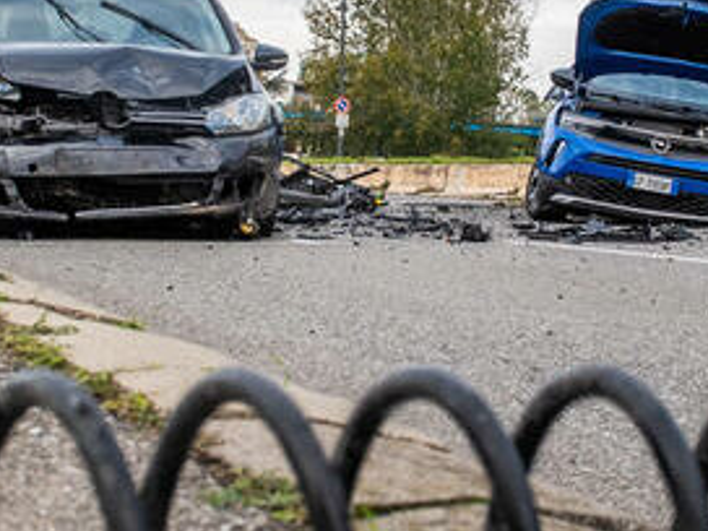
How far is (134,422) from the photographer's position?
296 cm

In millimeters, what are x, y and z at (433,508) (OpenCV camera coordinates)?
(115, 356, 2309)

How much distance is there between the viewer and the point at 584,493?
3316 mm

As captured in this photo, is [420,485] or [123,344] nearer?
[420,485]

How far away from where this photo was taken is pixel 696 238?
12.1m

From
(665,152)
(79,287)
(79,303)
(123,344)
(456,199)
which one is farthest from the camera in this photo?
(456,199)

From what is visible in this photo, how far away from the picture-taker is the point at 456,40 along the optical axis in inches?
2081

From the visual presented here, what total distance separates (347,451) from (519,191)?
74.3ft

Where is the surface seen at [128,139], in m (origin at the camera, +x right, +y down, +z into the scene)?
(-1.31, -0.73, 9.01)

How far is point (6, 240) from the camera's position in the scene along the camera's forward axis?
9.18 meters

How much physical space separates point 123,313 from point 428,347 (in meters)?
1.26

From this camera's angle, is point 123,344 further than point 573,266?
No

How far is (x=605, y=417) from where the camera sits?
421 cm

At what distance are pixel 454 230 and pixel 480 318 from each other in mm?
5622

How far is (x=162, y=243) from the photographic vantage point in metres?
9.22

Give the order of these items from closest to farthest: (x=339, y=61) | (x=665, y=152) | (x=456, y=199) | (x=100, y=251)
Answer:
(x=100, y=251) → (x=665, y=152) → (x=456, y=199) → (x=339, y=61)

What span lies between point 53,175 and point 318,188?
4.57m

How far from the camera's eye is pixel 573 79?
45.1ft

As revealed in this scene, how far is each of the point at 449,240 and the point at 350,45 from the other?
4629 cm

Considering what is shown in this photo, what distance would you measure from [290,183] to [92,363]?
9.70m

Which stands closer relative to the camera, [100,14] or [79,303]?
[79,303]

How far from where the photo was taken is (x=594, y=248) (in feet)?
35.1

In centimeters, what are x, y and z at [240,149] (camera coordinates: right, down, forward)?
(-67, -69, 921)
